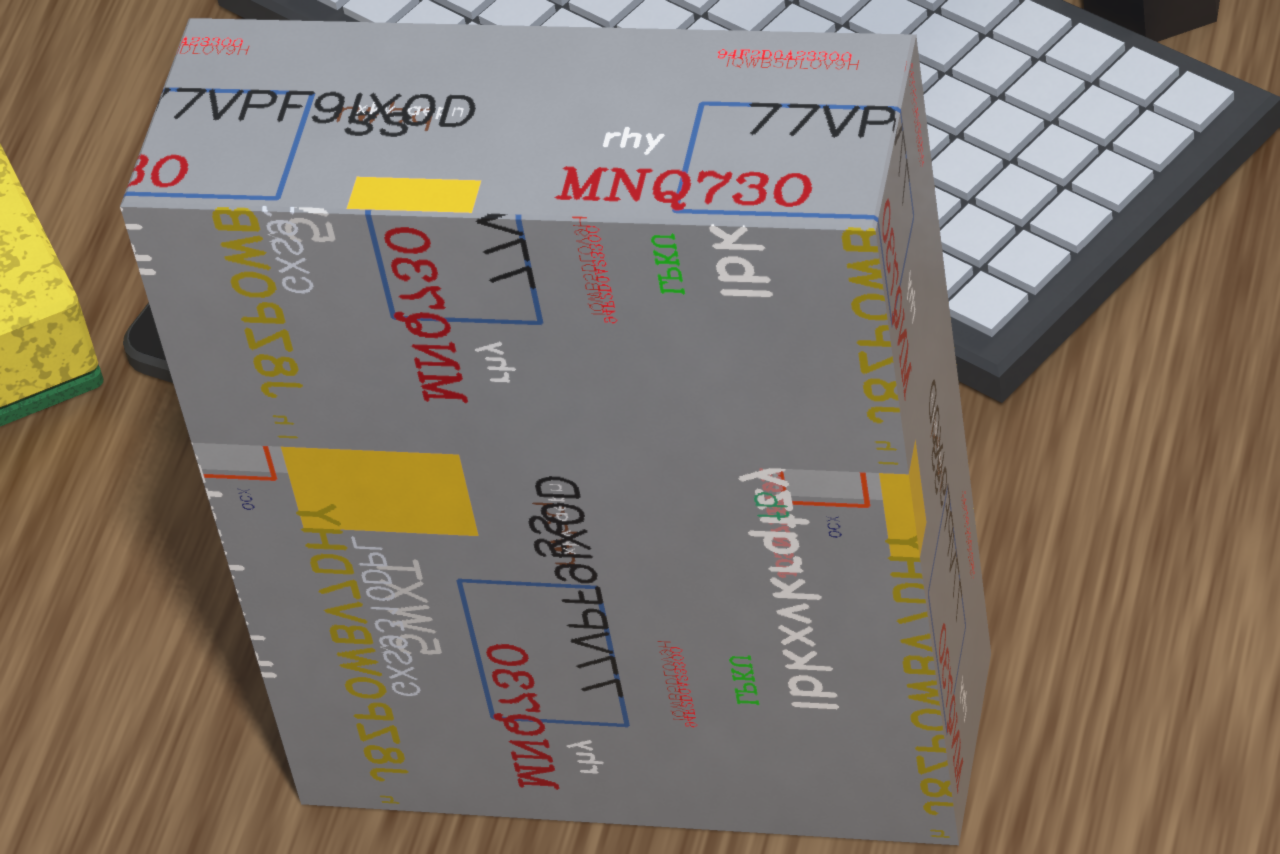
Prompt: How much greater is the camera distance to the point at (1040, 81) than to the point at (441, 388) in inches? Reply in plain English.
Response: Estimated 9.9 inches.

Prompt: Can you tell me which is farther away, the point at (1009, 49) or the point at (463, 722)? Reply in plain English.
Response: Farther: the point at (1009, 49)

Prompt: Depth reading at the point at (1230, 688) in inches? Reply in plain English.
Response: Roughly 44.9 inches from the viewpoint.

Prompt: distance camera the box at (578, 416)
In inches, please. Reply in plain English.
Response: About 40.3 inches.

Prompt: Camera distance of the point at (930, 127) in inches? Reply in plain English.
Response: Close to 50.0 inches.

